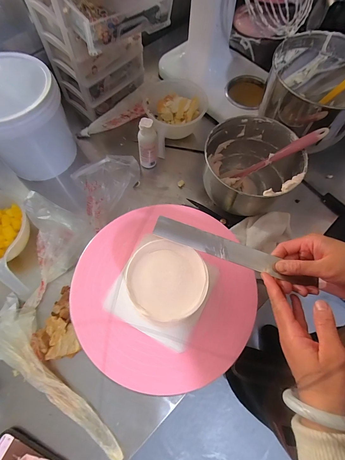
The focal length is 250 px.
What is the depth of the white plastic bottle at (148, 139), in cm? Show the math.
Edges: (144, 117), (150, 168)
Actual size ≈ 12.3 cm
Size in the image = sqrt((150 - 144)^2 + (168 - 117)^2) = 51 px
Distance from the camera = focal length * actual size / size in the image = 250 * 12.3 / 51 = 60.3 cm
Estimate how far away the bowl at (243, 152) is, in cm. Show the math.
Edges: (204, 165), (308, 165)
Actual size ≈ 23.4 cm
Size in the image = 308 - 204 = 104 px
Distance from the camera = focal length * actual size / size in the image = 250 * 23.4 / 104 = 56.2 cm
